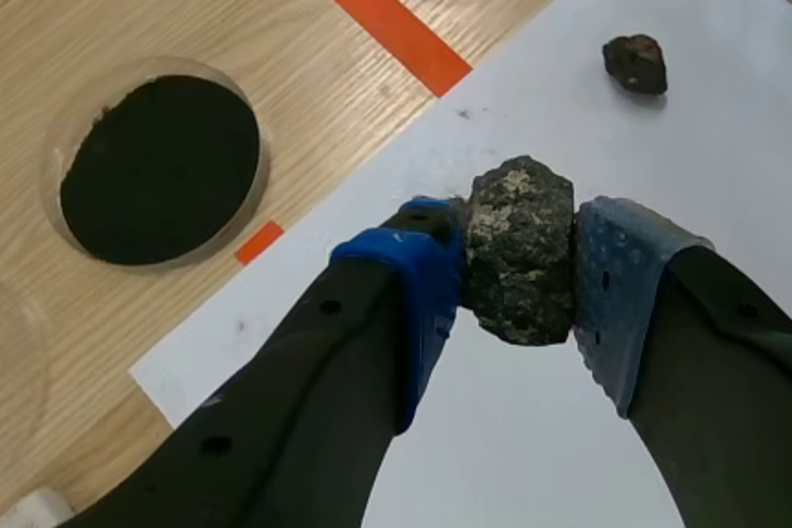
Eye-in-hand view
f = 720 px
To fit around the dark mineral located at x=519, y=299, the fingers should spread 2.0 cm.
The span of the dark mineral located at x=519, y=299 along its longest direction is 3.7 cm.
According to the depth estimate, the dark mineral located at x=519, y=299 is 14.2 cm from the camera.
